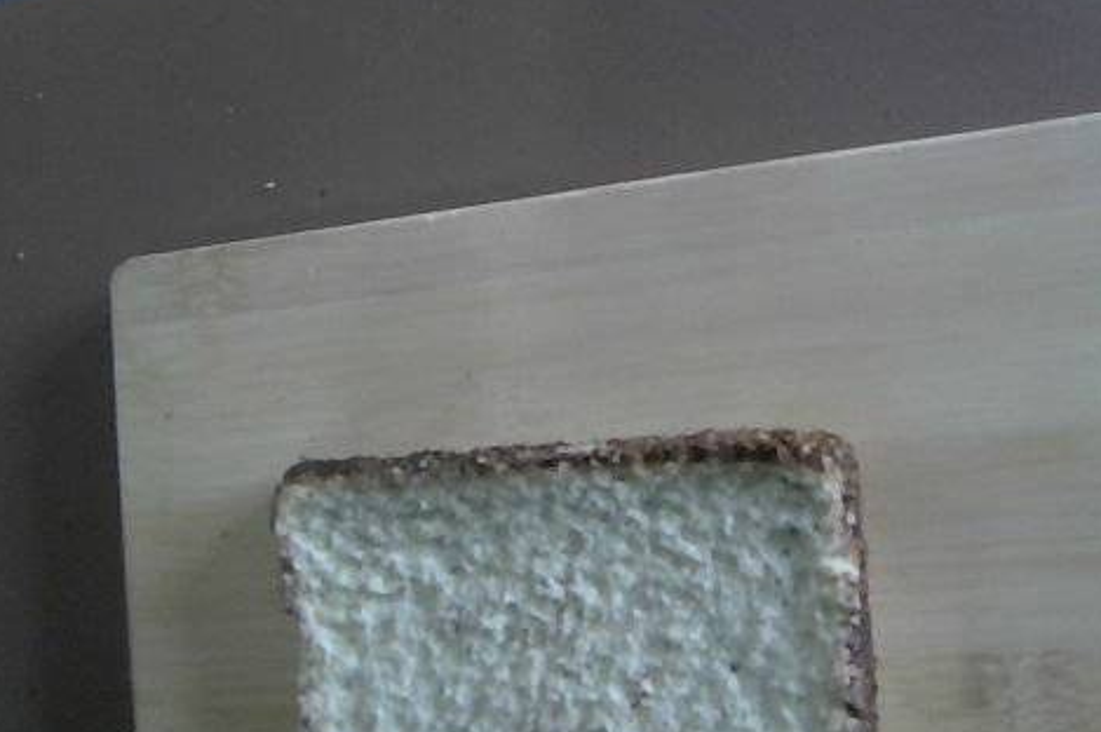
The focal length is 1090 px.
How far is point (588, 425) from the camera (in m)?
0.214
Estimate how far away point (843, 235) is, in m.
0.207
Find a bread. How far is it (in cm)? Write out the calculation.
Location: (602, 620)
Endpoints: (296, 614), (867, 614)
Apparent size = 867 - 296 = 571 px
Actual size ≈ 10.6 cm
Depth = focal length × actual size / apparent size = 1090 × 10.6 / 571 = 20.2 cm
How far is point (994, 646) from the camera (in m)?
0.193
